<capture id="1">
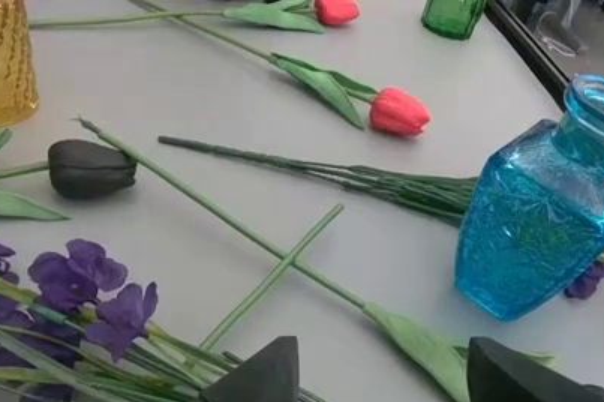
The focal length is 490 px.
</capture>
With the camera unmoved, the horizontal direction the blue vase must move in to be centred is left.
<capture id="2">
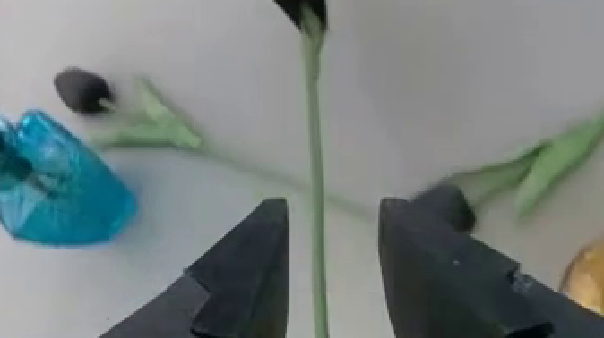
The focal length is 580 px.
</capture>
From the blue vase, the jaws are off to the right as seen in the photo.
